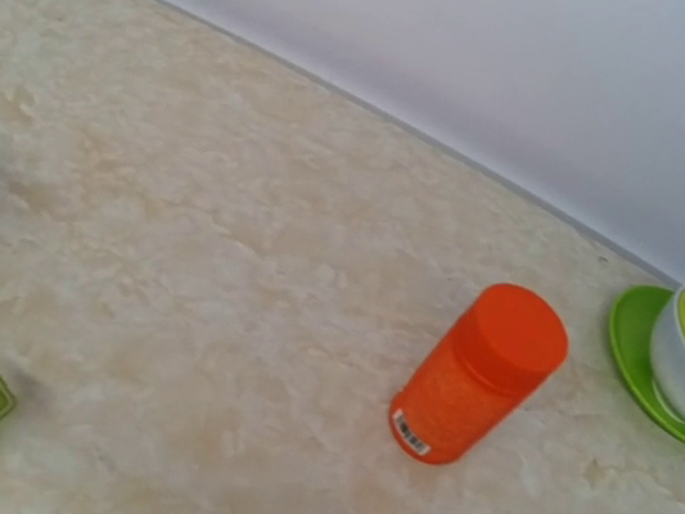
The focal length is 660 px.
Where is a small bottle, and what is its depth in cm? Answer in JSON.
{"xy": [501, 348], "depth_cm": 28.8}
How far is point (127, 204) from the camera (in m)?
0.423
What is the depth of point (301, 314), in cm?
40.6
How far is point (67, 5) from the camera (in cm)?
56.0
